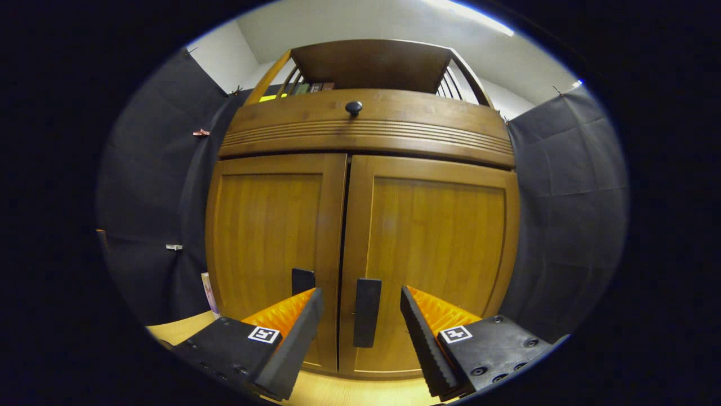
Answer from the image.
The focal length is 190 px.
Is the spot at (399, 100) at less than 190 millimetres from the camera? -> No
Depth reading at the spot at (240, 203)? Reply in plain English. -> In this image, the depth of the spot at (240, 203) is roughly 241 millimetres.
Of the spot at (284, 275) and the spot at (334, 80), which is a longer way from the camera? Reply in plain English. -> For the spot at (284, 275) versus the spot at (334, 80), the deeper object is the spot at (334, 80).
Please tell me the depth of the spot at (460, 203) as seen from the camera. Reply in plain English. -> The camera is separated from the spot at (460, 203) by 222 millimetres.
What's the range from the camera to the spot at (405, 160)? Reply in plain English. -> The spot at (405, 160) sits 232 millimetres from the camera.
Can you tell how far the spot at (486, 295) is from the camera? Reply in plain English. -> The spot at (486, 295) lies at roughly 203 millimetres from the camera.
